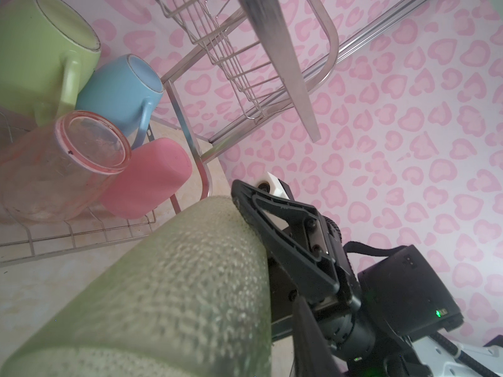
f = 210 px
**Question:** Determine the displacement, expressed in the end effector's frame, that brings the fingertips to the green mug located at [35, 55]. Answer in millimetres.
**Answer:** left: 227, up: 104 and forward: 177

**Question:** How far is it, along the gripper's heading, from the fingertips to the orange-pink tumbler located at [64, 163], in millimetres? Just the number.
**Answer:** 112

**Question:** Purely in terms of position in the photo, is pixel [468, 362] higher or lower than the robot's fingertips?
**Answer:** Lower.

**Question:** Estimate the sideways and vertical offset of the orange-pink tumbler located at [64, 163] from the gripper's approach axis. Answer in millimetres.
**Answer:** left: 177 and up: 24

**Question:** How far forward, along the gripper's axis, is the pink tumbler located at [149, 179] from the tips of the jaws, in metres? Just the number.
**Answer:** 0.175

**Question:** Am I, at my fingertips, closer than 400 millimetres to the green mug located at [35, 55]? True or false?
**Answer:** True.

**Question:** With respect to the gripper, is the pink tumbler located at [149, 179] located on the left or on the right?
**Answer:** left

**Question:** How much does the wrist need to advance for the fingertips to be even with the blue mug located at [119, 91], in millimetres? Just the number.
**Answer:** 245

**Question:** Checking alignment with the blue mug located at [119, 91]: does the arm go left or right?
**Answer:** left

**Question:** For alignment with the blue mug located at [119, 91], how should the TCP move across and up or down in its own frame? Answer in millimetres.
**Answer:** left: 200 and up: 70

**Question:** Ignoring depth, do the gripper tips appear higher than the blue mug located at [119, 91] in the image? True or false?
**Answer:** False.

